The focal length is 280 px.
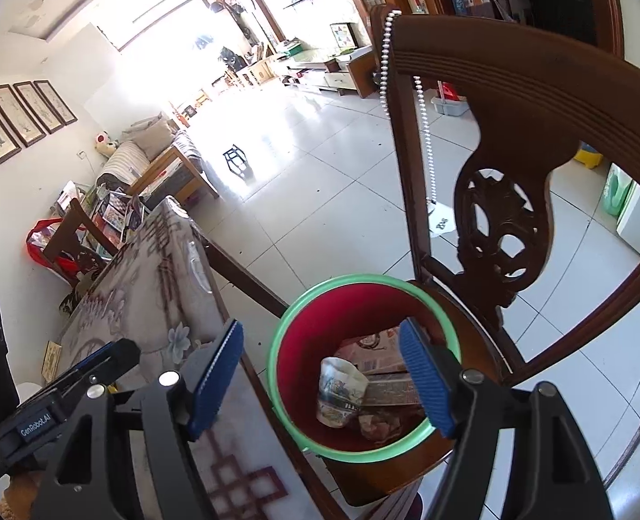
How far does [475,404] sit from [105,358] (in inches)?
7.11

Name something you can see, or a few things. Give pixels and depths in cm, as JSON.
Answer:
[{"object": "red bin", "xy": [296, 374], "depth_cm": 39.1}, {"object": "crumpled cup", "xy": [339, 392], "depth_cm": 36.7}, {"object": "carved chair", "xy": [503, 221], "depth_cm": 28.0}]

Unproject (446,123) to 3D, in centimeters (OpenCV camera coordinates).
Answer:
(82.4, -88.3, 150.5)

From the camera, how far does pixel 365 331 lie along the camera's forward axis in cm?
44.5

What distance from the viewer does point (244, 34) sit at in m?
3.535

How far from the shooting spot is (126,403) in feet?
0.215

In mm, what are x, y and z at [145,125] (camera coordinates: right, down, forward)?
(-2263, -1720, 2735)

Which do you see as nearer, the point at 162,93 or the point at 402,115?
the point at 402,115

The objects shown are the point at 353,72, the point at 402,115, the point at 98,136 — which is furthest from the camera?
the point at 98,136

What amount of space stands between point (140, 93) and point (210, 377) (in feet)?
13.057

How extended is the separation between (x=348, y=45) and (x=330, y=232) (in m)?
2.107

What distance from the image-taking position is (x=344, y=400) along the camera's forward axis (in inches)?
14.26

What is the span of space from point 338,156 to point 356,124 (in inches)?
16.12

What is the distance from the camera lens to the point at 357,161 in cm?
164.4

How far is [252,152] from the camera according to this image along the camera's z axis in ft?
7.880

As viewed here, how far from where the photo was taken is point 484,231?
356mm

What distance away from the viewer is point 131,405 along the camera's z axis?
2.51 inches

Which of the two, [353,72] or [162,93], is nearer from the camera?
[353,72]
